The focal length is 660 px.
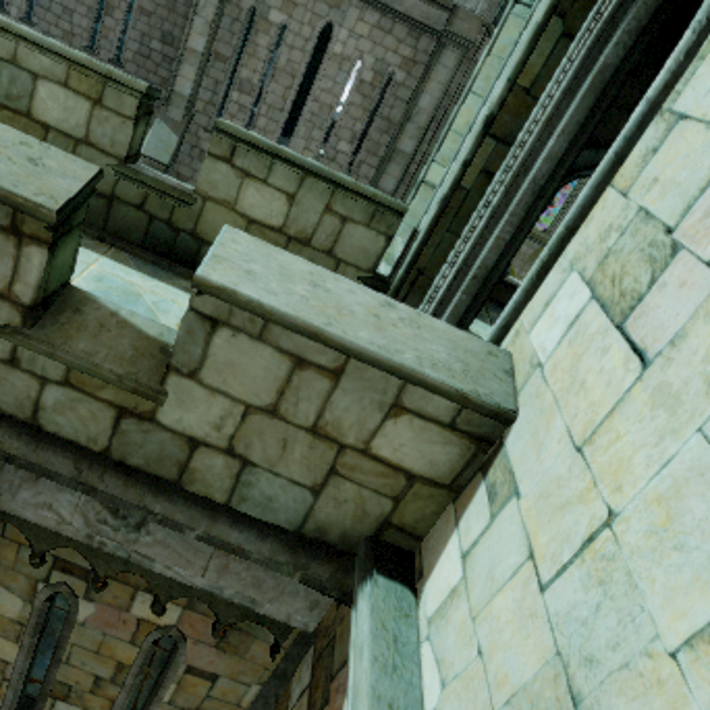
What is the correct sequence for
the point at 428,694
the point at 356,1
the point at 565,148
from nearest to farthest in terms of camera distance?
the point at 428,694 < the point at 565,148 < the point at 356,1

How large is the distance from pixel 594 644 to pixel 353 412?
1.86 meters

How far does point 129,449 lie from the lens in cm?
409

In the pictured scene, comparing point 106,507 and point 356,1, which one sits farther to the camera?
point 356,1

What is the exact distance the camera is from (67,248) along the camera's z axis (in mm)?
3865

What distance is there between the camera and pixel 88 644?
5.26 meters

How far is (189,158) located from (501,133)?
16597mm

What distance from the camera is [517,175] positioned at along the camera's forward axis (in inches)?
239

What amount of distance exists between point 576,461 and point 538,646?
83cm

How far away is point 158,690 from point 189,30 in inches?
727

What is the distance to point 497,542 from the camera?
3.42 meters

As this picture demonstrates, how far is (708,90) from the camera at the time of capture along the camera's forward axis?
3.56 meters

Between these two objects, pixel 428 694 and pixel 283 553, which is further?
pixel 283 553

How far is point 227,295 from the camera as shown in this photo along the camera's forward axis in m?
3.57

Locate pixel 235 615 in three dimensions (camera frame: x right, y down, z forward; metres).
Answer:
(-0.94, 2.05, 4.97)

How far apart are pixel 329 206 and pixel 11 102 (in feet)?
10.9

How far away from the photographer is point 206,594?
4.88 m

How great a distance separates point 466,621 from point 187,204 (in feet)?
16.7

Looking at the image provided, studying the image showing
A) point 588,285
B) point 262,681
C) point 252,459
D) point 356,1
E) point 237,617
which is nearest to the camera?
point 588,285

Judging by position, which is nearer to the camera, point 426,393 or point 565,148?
point 426,393

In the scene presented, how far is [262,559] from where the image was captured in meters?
4.34

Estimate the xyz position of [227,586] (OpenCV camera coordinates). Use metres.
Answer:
(-0.92, 1.67, 4.56)

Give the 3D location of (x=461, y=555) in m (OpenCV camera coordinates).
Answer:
(0.58, 1.13, 3.72)
